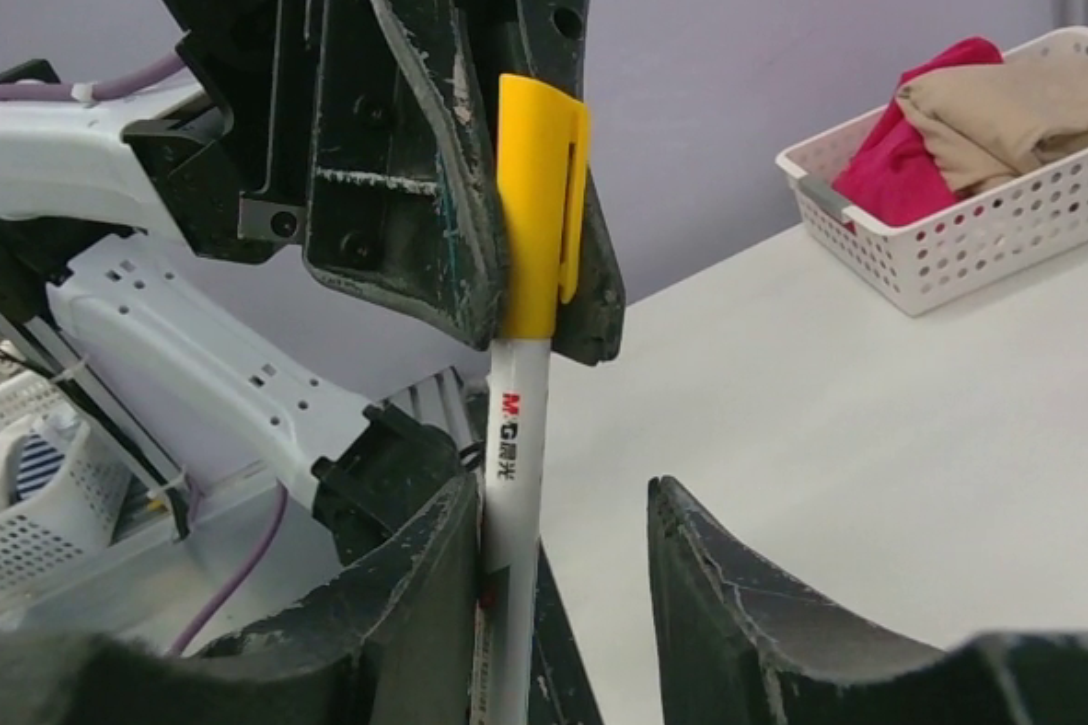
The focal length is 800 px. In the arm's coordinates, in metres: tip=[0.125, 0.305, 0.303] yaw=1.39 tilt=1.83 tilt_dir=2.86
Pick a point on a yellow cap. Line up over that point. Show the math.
Yellow cap: at (540, 149)
Spot straight below the gripper: (564, 489)
Gap right in the image ≈ 0.018 m, ignoring height (the point only appears left of the landing spot because of the viewpoint)
Gap up in the image ≈ 0.015 m
Image right, in the arm's axes = (cos(yaw), sin(yaw)) = (cos(1.39), sin(1.39)) = (0.180, 0.984)
Image up, in the arm's axes = (-sin(yaw), cos(yaw)) = (-0.984, 0.180)
Move = gap right × image right + gap up × image up = 0.018 × (0.180, 0.984) + 0.015 × (-0.984, 0.180) = (-0.012, 0.020) m
Target = tip + move = (0.125, 0.305) + (-0.012, 0.020) = (0.113, 0.325) m
Length of the move = √((-0.012)² + 0.020²) = 0.023 m
Lined up before moving (within 0.02 m)? 0.023 ≥ 0.02, so no
